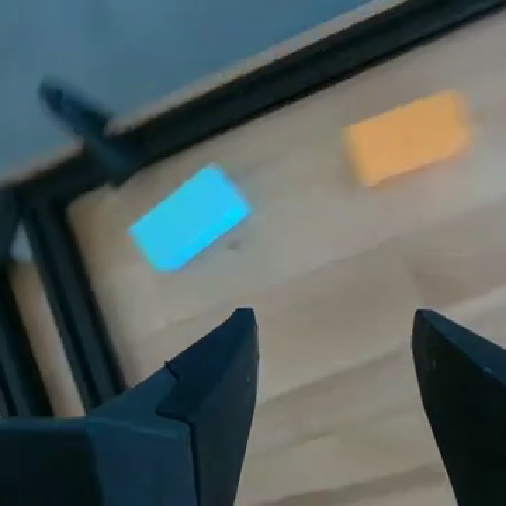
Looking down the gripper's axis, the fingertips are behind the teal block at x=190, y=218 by 15.8cm.
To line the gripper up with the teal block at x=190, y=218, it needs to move 6.9cm left.
